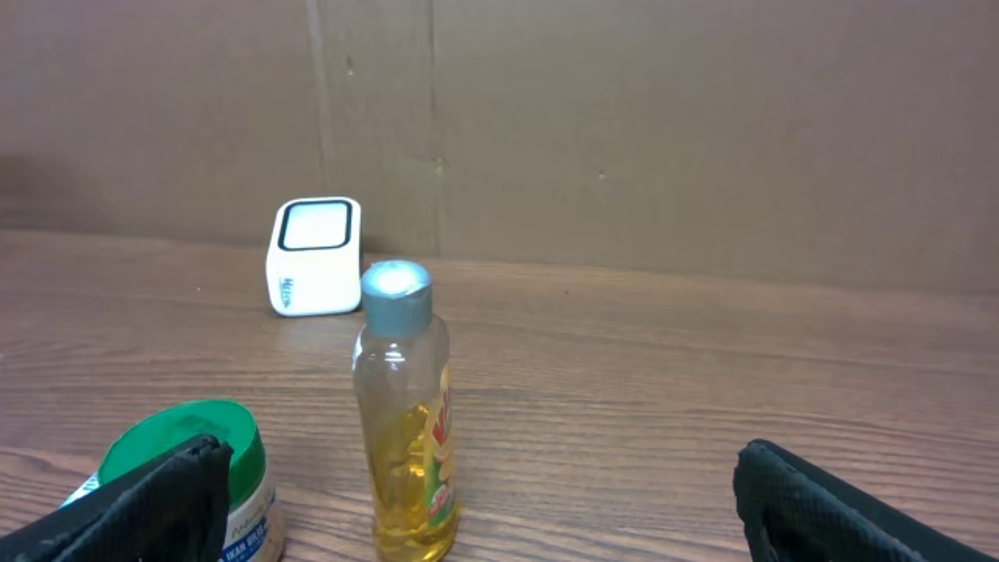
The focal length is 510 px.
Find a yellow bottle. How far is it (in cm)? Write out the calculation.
Location: (400, 350)
Opposite edges: (360, 414), (449, 409)
Span in pixels = √((449 - 360)² + (414 - 409)²) = 89 px
Actual span ≈ 4.2 cm
Depth = focal length · actual span / span in pixels = 510 · 4.2 / 89 = 24.1 cm
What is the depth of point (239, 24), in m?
0.582
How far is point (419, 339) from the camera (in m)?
0.227
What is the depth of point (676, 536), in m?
0.289
